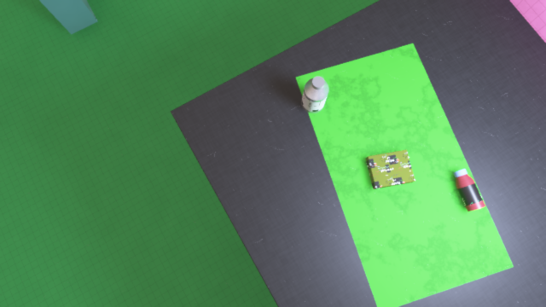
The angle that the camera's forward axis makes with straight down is 14°.
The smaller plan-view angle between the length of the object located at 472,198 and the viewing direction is 18°.
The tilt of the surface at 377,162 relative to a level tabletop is 0°.
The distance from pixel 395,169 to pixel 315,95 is 11 in.
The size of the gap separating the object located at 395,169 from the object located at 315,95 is 7 in.
